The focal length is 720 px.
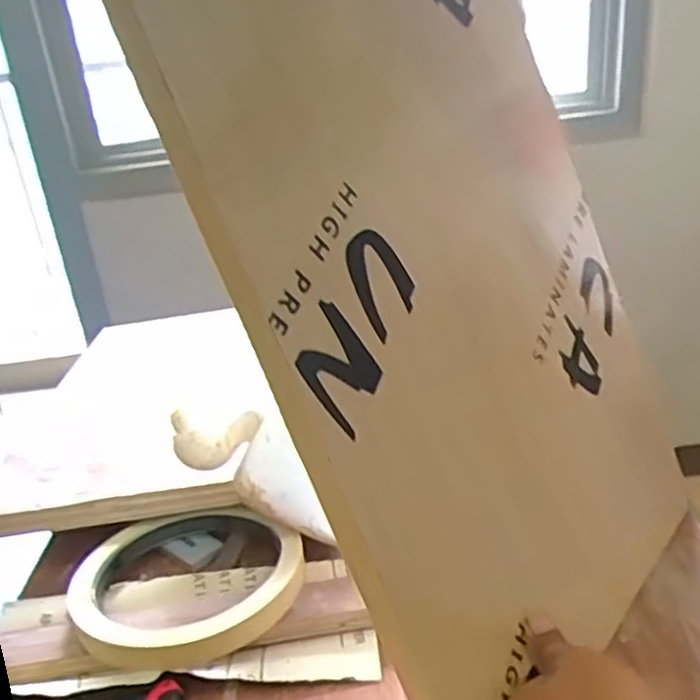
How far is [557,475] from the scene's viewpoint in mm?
1856

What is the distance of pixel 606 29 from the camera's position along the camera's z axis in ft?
4.485

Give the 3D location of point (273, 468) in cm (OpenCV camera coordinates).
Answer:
(-6.5, 10.0, 60.5)

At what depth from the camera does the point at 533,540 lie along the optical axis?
187.6 centimetres

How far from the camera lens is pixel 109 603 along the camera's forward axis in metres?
0.580

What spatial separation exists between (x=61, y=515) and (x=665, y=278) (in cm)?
146.0

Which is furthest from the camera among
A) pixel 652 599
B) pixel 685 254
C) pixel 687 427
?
pixel 687 427

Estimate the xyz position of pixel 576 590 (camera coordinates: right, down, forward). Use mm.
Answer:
(595, 631, 1878)

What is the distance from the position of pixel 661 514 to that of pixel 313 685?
1.615 m

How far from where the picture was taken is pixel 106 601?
58.1 cm

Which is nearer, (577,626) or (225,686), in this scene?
(225,686)

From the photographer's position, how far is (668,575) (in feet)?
1.907

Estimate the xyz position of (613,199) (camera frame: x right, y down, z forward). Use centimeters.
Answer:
(56.4, -32.2, 153.3)

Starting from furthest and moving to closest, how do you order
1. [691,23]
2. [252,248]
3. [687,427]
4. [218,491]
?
[687,427] > [691,23] > [218,491] > [252,248]

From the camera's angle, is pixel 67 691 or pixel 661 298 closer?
pixel 67 691

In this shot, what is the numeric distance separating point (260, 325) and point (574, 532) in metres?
1.727

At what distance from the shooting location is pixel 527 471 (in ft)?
6.053

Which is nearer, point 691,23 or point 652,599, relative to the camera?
point 652,599

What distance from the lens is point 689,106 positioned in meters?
1.455

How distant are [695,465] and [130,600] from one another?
1.688 meters

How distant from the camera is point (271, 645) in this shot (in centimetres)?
54.4

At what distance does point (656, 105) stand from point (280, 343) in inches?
53.46

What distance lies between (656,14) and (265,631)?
1.326m
